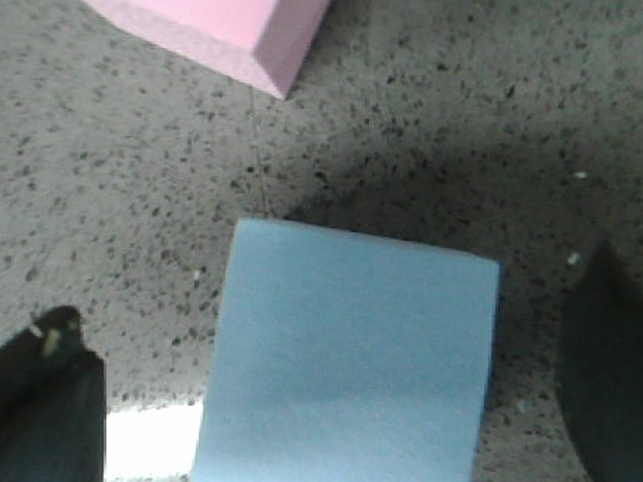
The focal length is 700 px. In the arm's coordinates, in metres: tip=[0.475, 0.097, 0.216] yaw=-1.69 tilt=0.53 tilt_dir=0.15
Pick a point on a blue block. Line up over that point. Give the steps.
Blue block: pixel (348, 379)
Going straight down, the gripper lands at: (351, 333)
Error right in the image ≈ -0.001 m
Error up in the image ≈ -0.009 m
Image right, in the arm's axes = (cos(yaw), sin(yaw)) = (cos(-1.69), sin(-1.69)) = (-0.119, -0.993)
Image up, in the arm's axes = (-sin(yaw), cos(yaw)) = (0.993, -0.119)
Move = error right · image right + error up · image up = -0.001 · (-0.119, -0.993) + (-0.009) · (0.993, -0.119) = (-0.009, 0.002) m
Target = tip + move = (0.475, 0.097) + (-0.009, 0.002) = (0.466, 0.099) m
Length of the move = √((-0.009)² + 0.002²) = 0.009 m
Lined up to begin with (within 0.02 m)? 0.009 < 0.02, so yes
